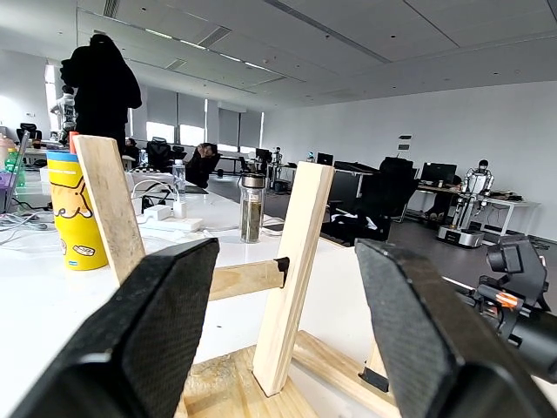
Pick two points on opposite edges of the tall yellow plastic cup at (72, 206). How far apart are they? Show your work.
Physical size ≈ 20.7 cm
Edges: (58, 151), (88, 269)
Size in pixels = √((88 − 58)² + (269 − 151)²) = 122 px
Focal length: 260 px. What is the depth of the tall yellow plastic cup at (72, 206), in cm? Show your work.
Distance = focal length × physical size ÷ size in pixels = 260 × 20.7 ÷ 122 = 44.1 cm
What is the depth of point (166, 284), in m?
0.065
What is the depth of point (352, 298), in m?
0.477
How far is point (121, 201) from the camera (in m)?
0.152
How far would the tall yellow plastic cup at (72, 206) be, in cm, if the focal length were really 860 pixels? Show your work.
Distance = focal length × physical size ÷ size in pixels = 860 × 20.7 ÷ 122 = 145.9 cm
